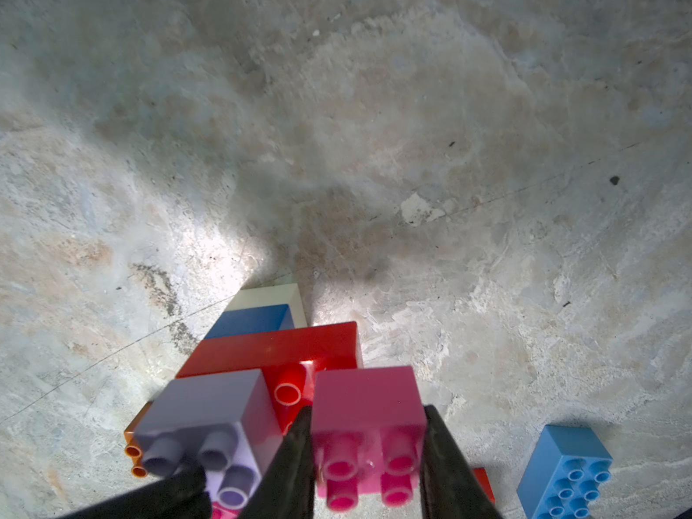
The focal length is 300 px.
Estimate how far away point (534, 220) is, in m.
0.140
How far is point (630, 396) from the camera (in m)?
0.185
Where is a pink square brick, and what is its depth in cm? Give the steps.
Position in the image: (368, 414)
Endpoints: (312, 442), (424, 434)
Apparent size = √((424 − 312)² + (442 − 434)²) = 112 px
Actual size ≈ 2.9 cm
Distance from the camera = focal length × actual size ÷ apparent size = 300 × 2.9 ÷ 112 = 7.8 cm
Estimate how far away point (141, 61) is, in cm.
11.4
